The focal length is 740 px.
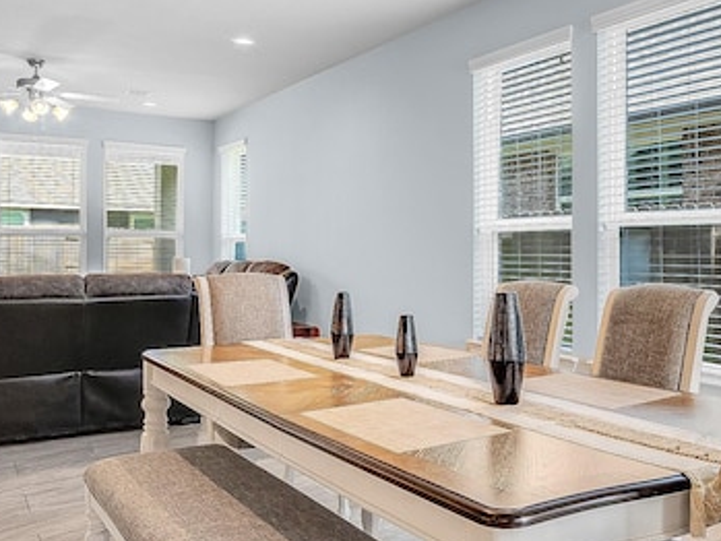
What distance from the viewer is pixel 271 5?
4.76 m

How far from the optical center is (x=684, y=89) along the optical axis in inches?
126

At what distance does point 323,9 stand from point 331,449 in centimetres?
394

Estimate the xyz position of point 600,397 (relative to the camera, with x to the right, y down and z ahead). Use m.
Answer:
(0.58, 0.31, 1.76)

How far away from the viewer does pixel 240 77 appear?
6783 mm

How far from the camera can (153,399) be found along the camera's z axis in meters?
2.77

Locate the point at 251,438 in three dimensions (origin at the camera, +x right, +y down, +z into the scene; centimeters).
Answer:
(-25, 40, 182)

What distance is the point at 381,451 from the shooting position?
1326 mm

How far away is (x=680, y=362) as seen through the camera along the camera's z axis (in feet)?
6.56

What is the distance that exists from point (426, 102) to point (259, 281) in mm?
2310

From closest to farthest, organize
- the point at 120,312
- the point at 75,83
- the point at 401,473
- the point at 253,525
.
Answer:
the point at 401,473 < the point at 253,525 < the point at 120,312 < the point at 75,83

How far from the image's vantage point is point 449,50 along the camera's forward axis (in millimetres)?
4779

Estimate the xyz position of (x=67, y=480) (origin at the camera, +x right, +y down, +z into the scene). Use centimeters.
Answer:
(-139, 101, 386)

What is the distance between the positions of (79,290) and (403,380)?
3.12 meters

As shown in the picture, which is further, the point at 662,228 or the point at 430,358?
the point at 662,228

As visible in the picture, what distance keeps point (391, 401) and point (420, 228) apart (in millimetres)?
3435

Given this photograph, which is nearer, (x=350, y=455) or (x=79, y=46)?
(x=350, y=455)

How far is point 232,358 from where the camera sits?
248 cm

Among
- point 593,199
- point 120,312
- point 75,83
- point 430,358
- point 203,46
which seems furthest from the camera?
point 75,83

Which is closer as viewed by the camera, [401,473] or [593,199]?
[401,473]

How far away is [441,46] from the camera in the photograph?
4.86 m

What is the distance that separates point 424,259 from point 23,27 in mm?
3172

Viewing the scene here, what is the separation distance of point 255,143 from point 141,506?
626 centimetres
